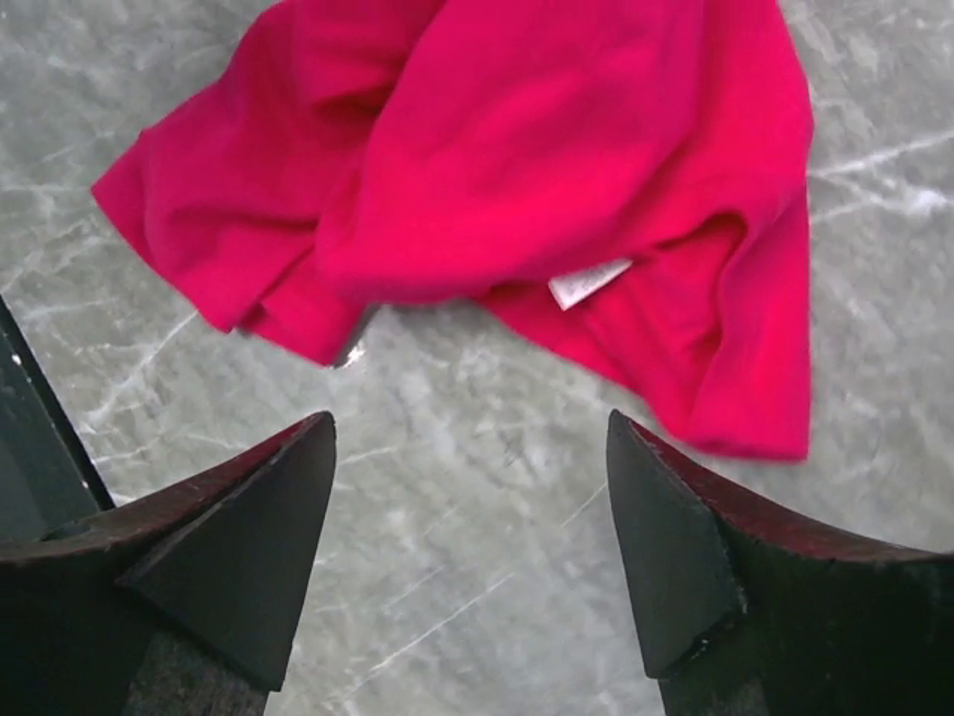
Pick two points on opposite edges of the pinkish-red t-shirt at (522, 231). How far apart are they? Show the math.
Actual size ≈ 33.6 cm
Edge pixels: (118, 231), (808, 231)
Apparent size = 808 − 118 = 690 px
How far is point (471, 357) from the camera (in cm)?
29.6
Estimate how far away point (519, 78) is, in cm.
22.5
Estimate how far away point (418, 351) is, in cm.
29.9
